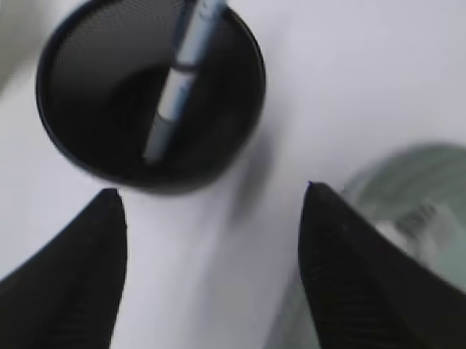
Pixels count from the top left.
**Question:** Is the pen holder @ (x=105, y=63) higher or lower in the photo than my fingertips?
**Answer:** Higher.

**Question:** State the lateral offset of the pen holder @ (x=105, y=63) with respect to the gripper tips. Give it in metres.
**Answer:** 0.044 metres to the left.

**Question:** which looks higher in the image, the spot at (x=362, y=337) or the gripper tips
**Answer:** The gripper tips.

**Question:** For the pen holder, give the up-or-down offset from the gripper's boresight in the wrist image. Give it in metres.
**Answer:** 0.014 metres up.

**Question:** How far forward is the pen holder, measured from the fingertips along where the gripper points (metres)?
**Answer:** 0.092 metres.

